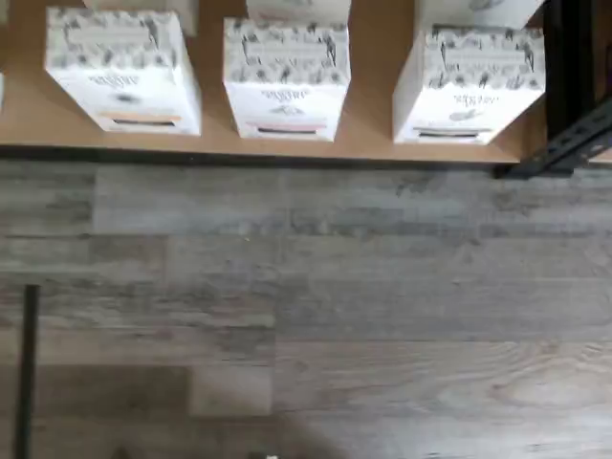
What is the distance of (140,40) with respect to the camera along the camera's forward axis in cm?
55.2

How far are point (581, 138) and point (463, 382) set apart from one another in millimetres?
341

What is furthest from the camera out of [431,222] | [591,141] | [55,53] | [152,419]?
[431,222]

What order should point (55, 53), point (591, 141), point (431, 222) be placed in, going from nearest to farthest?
point (55, 53) → point (591, 141) → point (431, 222)

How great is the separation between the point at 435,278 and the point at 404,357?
115mm

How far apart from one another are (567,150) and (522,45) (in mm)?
183

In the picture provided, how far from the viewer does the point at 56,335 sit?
2.485 feet

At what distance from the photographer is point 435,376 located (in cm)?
76.8

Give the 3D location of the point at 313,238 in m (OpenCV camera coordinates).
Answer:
(-0.002, -0.002, 0.789)

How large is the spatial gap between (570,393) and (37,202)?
29.82 inches

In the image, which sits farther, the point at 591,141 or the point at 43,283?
the point at 43,283

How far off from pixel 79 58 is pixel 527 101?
0.443m

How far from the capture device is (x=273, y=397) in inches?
29.72

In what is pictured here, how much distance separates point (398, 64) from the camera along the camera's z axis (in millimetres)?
751

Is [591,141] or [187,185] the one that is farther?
[187,185]

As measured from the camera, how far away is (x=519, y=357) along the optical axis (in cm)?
77.8

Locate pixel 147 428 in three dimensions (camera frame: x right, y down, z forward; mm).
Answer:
(-214, 242, 744)

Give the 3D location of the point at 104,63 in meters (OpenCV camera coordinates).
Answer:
(-0.199, -0.167, 0.551)

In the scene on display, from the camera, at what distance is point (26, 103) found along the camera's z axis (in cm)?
73.0

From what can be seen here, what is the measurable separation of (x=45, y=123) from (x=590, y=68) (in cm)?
67.5

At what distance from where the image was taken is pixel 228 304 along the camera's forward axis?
2.527 ft

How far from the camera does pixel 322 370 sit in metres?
0.762

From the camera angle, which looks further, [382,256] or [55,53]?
[382,256]
